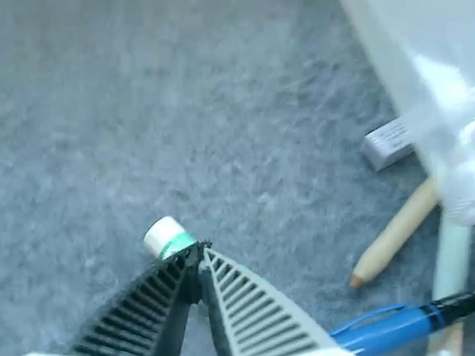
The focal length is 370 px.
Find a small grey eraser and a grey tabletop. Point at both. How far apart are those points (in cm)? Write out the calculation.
Small grey eraser: at (387, 144), depth ≈ 20.0 cm
Grey tabletop: at (71, 125), depth ≈ 23.1 cm
Gap across the image ≈ 18.1 cm
Depth gap = 23.1 - 20.0 = 3.1 cm
Total distance = √(gap across the image² + depth gap²) = √(18.1² + 3.1²) = 18.4 cm
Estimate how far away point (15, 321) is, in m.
0.193
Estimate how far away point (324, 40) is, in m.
0.234
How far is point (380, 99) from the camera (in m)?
0.215
